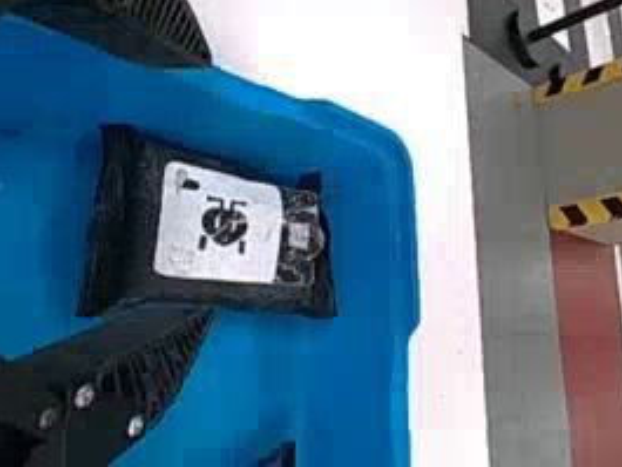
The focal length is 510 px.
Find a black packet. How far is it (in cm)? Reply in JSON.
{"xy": [210, 238], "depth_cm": 25.2}
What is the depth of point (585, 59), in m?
3.290
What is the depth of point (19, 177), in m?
0.228
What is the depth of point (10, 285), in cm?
21.8
